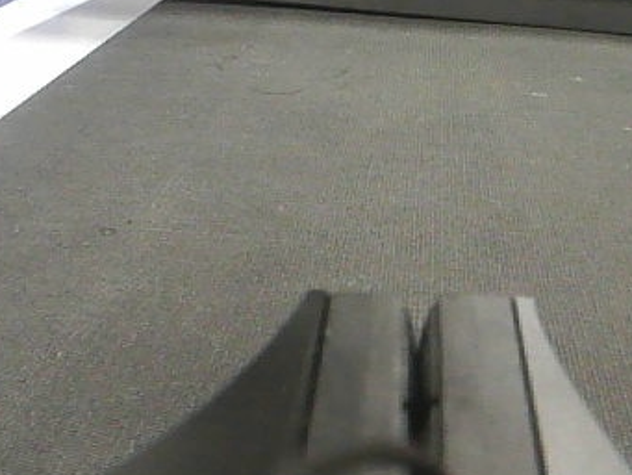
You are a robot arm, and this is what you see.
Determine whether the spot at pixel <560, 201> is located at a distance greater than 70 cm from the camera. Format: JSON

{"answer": false}

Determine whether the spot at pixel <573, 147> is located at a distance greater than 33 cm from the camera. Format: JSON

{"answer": true}

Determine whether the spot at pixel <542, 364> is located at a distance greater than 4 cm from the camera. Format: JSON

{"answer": true}

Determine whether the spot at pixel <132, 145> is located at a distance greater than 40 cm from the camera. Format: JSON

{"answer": true}

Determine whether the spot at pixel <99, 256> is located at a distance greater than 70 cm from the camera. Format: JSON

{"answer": false}

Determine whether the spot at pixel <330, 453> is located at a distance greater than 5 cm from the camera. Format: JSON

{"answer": true}

